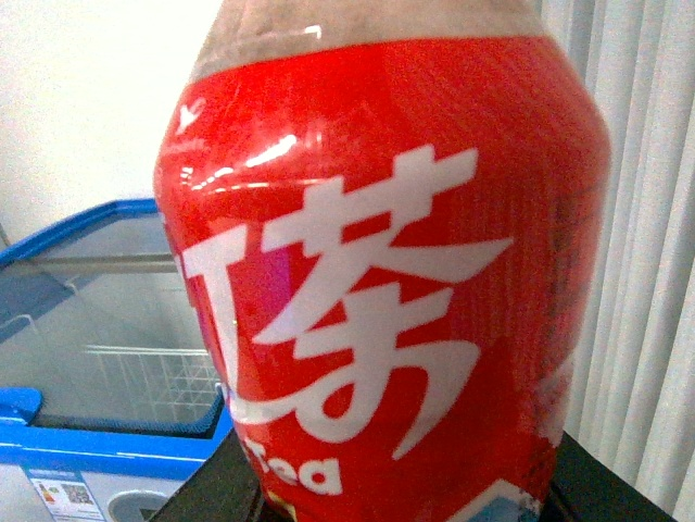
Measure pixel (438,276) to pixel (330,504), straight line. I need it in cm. 3.7
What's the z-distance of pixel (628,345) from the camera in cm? 42.8
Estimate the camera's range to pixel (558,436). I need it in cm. 7.2
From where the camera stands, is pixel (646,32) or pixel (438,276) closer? pixel (438,276)
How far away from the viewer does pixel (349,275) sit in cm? 5.4
